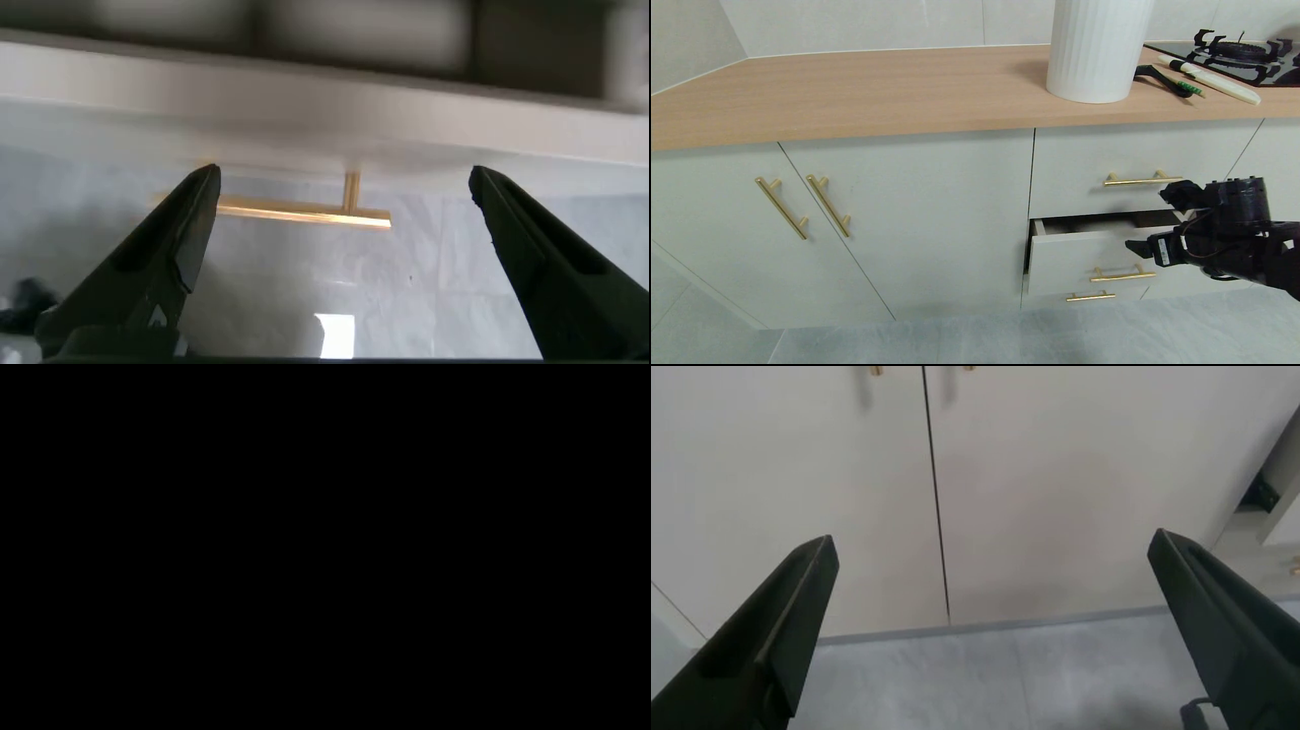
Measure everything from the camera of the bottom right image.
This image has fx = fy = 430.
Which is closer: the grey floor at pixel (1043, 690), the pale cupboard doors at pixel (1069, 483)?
pale cupboard doors
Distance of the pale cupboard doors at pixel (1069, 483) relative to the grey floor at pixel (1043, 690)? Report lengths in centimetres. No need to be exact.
41
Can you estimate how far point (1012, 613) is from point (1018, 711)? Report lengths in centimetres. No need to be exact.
17
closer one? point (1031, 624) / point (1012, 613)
point (1012, 613)
